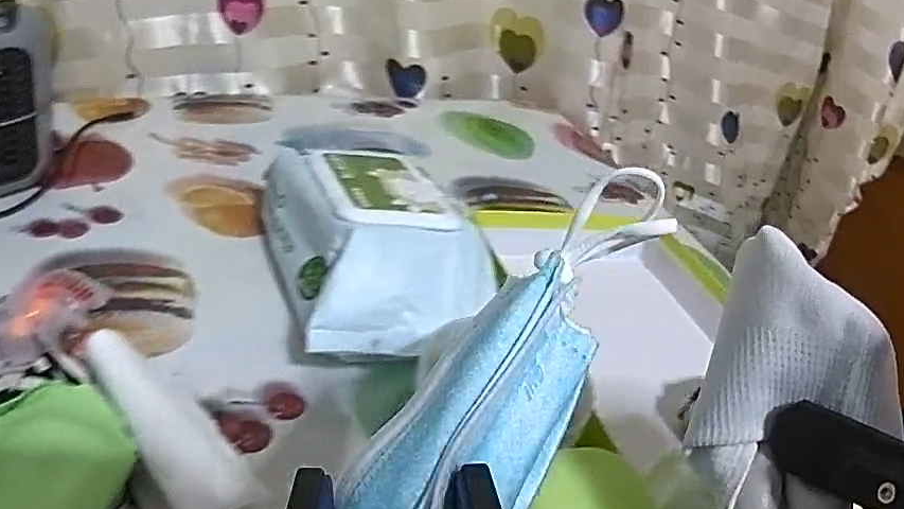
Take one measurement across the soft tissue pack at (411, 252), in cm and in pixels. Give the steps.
Real size ≈ 11.9 cm
Opposite edges: (271, 252), (490, 252)
Size in the image = 490 − 271 = 219 px
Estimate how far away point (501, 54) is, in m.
0.698
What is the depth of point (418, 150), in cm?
54.6
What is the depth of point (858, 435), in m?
0.128
